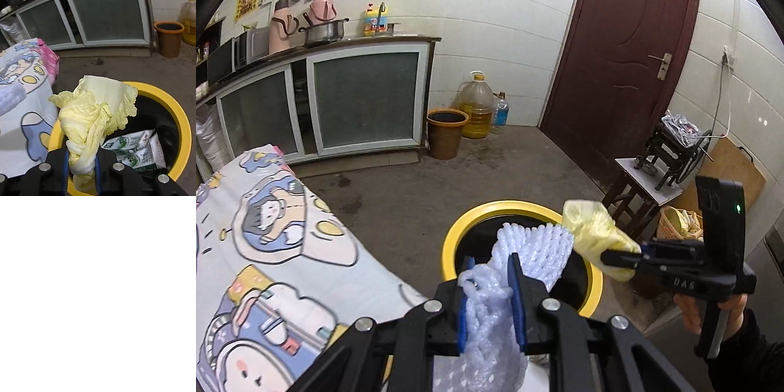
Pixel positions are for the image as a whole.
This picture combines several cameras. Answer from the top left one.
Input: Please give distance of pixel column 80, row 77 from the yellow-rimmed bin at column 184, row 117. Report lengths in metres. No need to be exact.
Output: about 1.10 m
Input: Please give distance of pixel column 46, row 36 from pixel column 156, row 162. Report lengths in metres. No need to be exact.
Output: about 1.61 m
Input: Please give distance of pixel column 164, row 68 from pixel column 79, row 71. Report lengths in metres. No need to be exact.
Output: about 0.75 m
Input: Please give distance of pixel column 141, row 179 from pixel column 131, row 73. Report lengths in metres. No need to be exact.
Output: about 1.13 m
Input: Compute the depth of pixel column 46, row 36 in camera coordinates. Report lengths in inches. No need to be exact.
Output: about 58 in
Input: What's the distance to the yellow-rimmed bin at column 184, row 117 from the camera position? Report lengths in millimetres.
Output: about 246 mm
